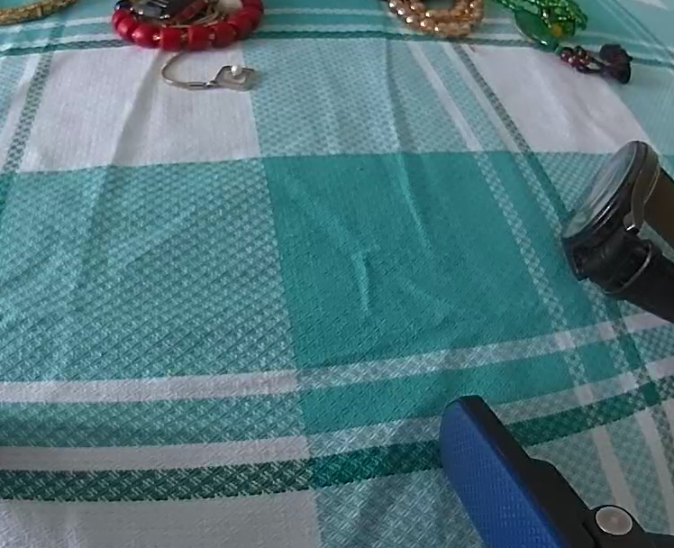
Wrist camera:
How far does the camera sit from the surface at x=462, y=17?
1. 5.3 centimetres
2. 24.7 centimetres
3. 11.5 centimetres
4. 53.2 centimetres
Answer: 2.
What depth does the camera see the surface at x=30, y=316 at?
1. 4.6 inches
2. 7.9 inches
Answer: 1.
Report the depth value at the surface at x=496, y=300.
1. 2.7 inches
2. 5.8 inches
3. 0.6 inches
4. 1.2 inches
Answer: 2.
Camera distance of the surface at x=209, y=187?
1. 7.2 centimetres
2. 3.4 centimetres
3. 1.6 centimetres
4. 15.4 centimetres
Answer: 4.
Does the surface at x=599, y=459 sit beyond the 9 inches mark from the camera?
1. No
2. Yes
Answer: 1.
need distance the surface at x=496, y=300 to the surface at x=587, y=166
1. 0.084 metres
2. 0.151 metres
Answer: 1.
